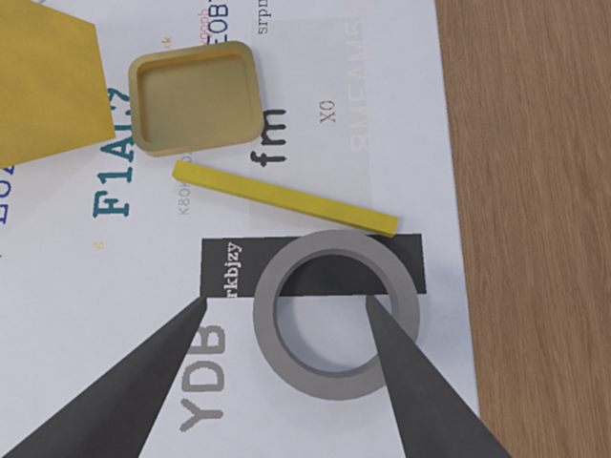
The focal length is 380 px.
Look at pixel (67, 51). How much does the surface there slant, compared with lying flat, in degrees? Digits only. 50
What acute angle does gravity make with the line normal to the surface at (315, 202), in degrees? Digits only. 0
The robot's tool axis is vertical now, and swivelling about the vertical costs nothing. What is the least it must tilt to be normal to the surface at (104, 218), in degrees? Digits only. 0
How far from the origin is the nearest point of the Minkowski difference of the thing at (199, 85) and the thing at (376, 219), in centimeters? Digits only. 1
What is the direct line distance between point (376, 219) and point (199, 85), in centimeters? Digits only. 17
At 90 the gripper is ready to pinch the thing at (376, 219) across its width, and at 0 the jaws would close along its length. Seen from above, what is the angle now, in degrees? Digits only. 16
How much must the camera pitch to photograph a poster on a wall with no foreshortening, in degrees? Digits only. 78
